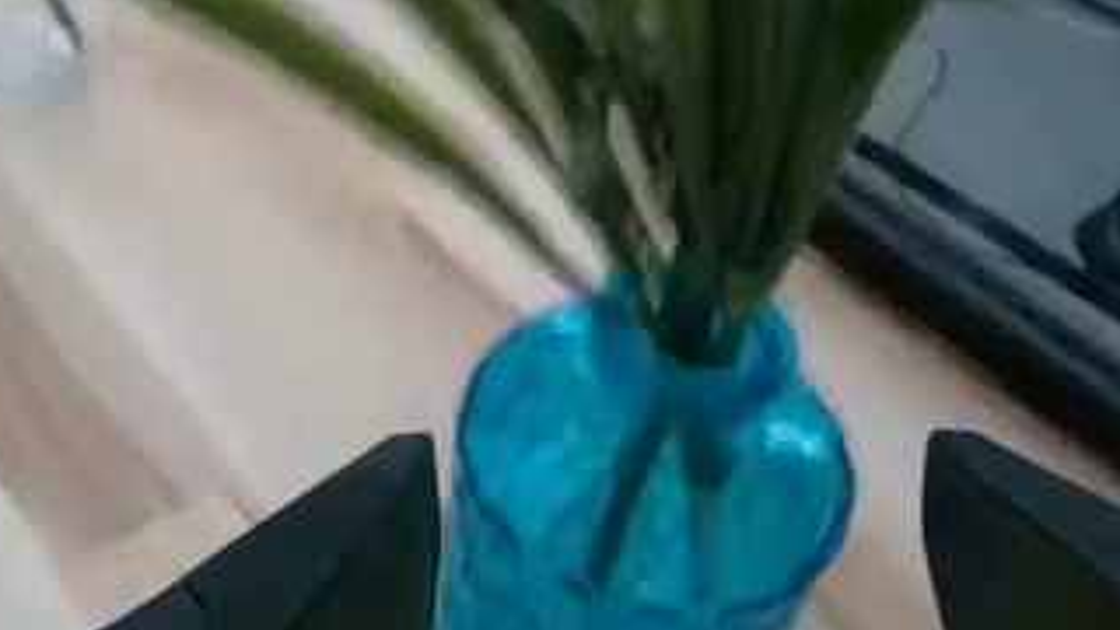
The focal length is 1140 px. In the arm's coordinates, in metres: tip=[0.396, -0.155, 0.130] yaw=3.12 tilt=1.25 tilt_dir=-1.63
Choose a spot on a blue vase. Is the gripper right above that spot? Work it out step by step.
Blue vase: pixel (652, 474)
Spot straight below the gripper: below the image
Error right in the image ≈ 0.004 m
Error up in the image ≈ 0.032 m
Image right, in the arm's axes = (cos(yaw), sin(yaw)) = (cos(3.12), sin(3.12)) = (-1.000, 0.022)
Image up, in the arm's axes = (-sin(yaw), cos(yaw)) = (-0.022, -1.000)
Move = error right × image right + error up × image up = 0.004 × (-1.000, 0.022) + 0.032 × (-0.022, -1.000) = (-0.005, -0.032) m
New position = tip + move = (0.396, -0.155) + (-0.005, -0.032) = (0.391, -0.187) m
Length of the move = √((-0.005)² + (-0.032)²) = 0.032 m
Lined up (within 0.02 m)? 0.032 ≥ 0.02, so no
